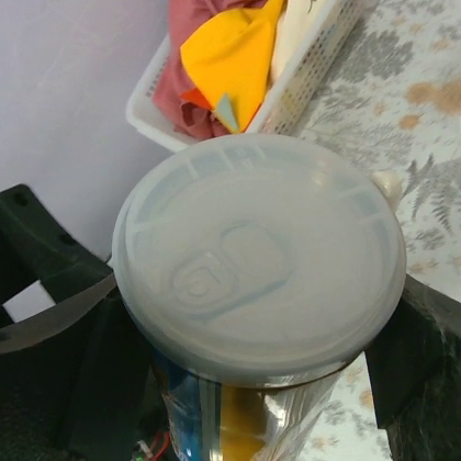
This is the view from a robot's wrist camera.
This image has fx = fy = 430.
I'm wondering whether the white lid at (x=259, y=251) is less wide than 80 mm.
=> Yes.
